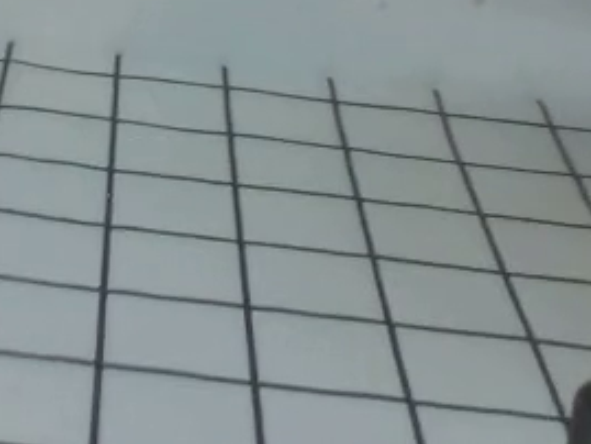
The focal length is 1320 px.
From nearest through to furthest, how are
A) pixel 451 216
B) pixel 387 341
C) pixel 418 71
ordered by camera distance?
pixel 387 341
pixel 451 216
pixel 418 71

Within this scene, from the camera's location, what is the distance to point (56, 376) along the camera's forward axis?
1.380ft

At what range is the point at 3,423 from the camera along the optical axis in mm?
398

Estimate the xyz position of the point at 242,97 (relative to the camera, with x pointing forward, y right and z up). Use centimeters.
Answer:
(61.7, -2.4, 5.8)

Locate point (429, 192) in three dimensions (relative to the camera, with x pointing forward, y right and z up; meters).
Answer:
(0.568, 0.056, 0.013)

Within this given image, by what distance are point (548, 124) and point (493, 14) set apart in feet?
0.19

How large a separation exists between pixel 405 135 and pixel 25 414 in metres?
0.26

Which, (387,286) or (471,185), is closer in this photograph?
(387,286)

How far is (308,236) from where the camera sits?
521 millimetres

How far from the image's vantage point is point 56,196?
517 millimetres

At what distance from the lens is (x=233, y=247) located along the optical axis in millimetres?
506

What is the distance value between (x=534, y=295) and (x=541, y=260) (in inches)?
1.08

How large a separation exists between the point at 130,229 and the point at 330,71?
18.3cm

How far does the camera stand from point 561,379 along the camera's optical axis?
1.538 feet

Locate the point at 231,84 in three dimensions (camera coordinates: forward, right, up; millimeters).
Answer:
(627, -30, 65)

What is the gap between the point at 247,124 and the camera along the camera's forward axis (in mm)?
596

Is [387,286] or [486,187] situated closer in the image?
[387,286]

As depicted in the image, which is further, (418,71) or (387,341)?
(418,71)

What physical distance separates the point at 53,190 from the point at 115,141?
0.05m

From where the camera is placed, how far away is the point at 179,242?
501mm

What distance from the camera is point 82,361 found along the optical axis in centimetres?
43.0

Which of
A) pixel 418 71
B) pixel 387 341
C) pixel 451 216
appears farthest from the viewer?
pixel 418 71

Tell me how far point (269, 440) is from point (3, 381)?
0.279ft
